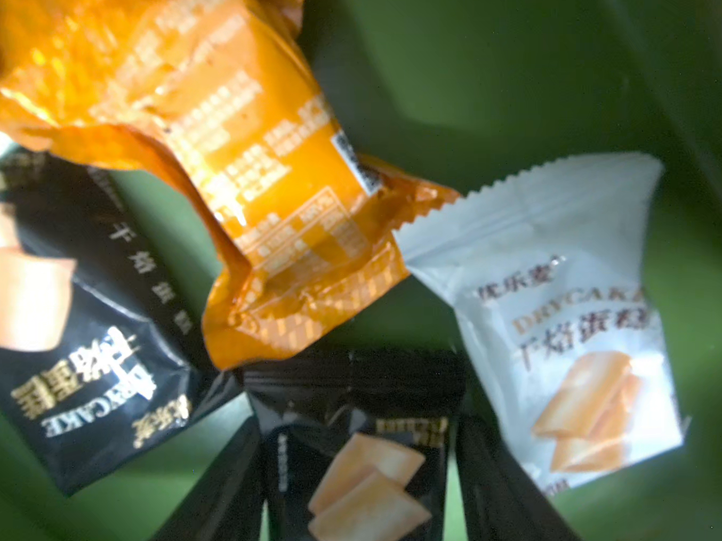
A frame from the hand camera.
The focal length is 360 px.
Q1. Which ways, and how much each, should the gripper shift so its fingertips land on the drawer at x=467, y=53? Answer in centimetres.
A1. 2.4 cm to the right, then 8.5 cm up, then 3.3 cm forward

